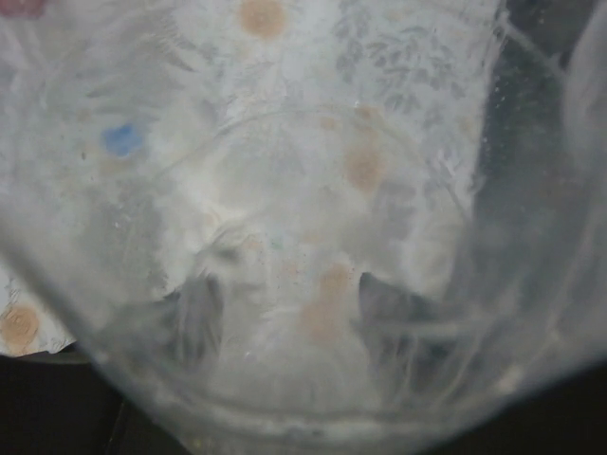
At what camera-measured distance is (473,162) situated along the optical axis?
34.7 centimetres

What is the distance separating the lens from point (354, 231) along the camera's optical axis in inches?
12.74

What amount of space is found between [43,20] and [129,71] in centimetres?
8.0

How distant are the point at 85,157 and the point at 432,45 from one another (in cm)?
33.9

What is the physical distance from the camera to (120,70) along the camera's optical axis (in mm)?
322

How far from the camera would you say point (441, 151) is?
1.127ft

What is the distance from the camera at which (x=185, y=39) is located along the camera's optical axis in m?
0.332

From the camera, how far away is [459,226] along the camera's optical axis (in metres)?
0.333

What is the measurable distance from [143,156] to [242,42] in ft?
0.456

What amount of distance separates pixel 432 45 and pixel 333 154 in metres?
0.157

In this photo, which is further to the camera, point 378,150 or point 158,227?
point 378,150

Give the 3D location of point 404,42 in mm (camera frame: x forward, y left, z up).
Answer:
(362, -106, 185)

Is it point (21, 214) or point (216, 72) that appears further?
point (216, 72)

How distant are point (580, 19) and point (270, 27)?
311 millimetres

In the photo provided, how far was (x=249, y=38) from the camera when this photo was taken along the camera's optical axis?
0.341 m

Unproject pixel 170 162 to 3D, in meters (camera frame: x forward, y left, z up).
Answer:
(0.316, 0.107, 0.058)

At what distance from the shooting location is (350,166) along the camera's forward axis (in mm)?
334

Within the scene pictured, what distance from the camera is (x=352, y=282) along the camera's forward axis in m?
0.317

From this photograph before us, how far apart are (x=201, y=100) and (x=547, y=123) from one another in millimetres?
327

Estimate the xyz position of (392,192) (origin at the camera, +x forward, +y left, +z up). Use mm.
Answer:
(332, -86, 34)
